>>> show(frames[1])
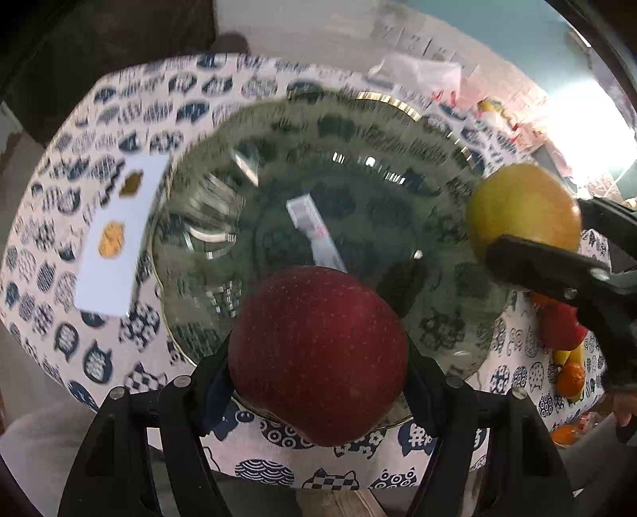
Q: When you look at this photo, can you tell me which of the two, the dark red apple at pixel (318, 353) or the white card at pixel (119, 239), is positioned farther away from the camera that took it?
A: The white card
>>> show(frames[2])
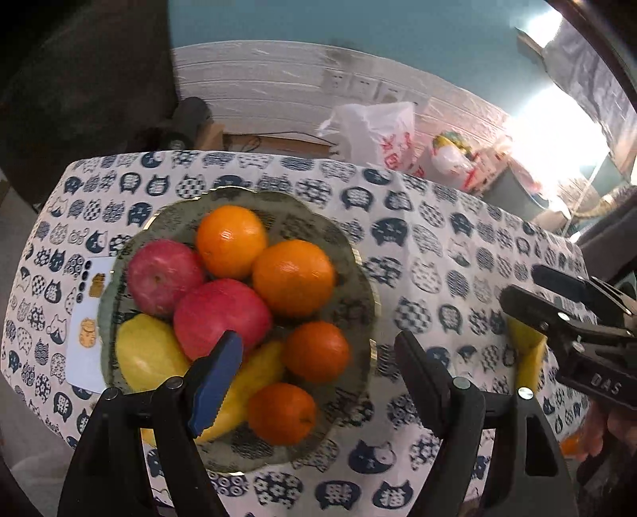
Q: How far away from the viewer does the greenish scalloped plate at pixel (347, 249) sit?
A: 20.2 cm
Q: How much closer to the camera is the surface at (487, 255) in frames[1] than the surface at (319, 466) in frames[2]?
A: 7.8 cm
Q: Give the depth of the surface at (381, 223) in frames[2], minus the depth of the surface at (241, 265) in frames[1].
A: 8.4 cm
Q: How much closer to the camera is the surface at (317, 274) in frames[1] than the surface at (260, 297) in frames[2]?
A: 9.7 cm
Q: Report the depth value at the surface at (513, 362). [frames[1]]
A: 16.9 cm
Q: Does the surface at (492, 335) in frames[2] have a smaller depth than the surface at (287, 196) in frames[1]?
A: No
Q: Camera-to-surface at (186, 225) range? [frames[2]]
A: 22.1 cm
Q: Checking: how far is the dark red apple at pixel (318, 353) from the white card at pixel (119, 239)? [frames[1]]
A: 19.9 cm
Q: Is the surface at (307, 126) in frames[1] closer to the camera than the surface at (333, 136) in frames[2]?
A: Yes
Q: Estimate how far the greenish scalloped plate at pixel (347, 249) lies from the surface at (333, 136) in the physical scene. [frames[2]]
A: 57.4 cm
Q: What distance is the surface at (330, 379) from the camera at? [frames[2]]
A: 16.1 cm
